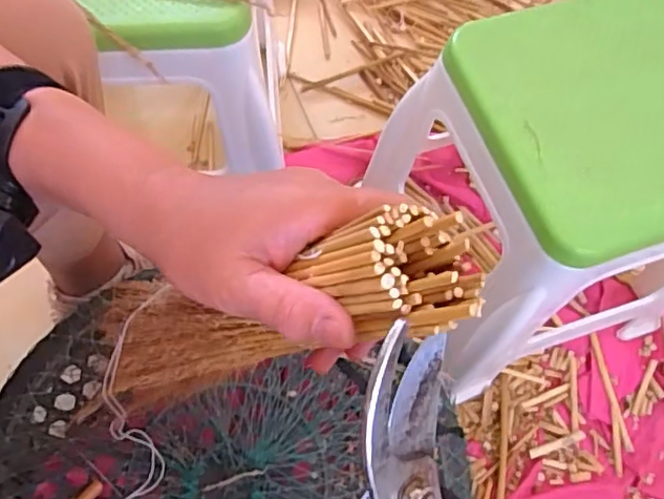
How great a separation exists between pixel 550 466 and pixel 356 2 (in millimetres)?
722

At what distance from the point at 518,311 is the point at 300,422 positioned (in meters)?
0.214

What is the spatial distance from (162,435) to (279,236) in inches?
11.82

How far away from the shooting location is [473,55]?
52.2 centimetres

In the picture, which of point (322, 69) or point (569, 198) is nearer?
point (569, 198)

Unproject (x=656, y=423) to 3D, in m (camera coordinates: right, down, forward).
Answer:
(0.385, 0.207, 0.725)

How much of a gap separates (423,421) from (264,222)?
96 mm

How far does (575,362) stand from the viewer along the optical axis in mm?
742

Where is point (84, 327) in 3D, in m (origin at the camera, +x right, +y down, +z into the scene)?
(-0.201, 0.063, 0.492)

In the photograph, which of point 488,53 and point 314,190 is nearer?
point 314,190

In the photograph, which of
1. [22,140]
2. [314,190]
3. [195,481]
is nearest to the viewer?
[314,190]

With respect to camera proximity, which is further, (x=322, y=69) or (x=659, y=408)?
(x=322, y=69)

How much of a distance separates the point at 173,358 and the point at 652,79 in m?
0.453

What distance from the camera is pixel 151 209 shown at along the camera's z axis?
264 mm

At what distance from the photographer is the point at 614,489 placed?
68.9cm

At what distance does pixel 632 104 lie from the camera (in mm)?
516

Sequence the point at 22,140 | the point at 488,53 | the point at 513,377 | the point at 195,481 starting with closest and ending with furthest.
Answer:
the point at 22,140 → the point at 195,481 → the point at 488,53 → the point at 513,377

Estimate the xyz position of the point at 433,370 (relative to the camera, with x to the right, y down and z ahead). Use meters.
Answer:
(0.037, 0.043, 0.219)

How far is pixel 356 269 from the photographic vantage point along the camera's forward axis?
0.213 metres

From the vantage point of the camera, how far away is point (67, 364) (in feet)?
1.584

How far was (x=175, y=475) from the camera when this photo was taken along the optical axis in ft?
1.516

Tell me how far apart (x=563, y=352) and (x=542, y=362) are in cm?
3.1

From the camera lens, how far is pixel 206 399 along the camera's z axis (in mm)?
488
